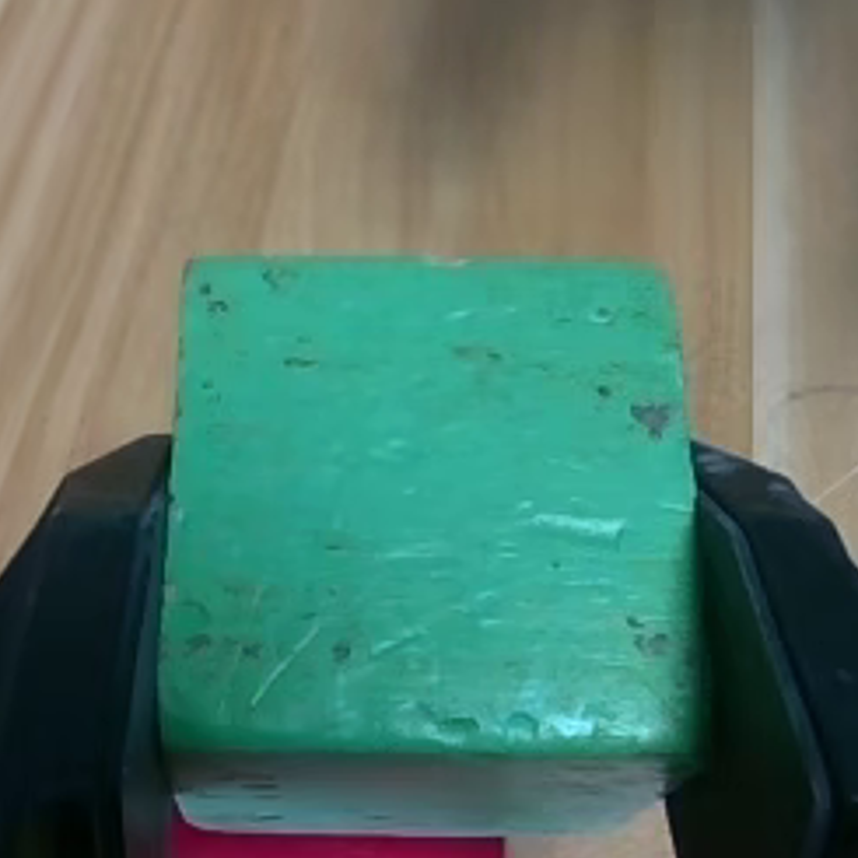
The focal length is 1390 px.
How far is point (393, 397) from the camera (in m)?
0.107
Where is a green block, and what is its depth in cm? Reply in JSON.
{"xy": [432, 607], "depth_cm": 9.9}
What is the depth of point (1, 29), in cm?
25.1
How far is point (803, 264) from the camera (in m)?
0.224
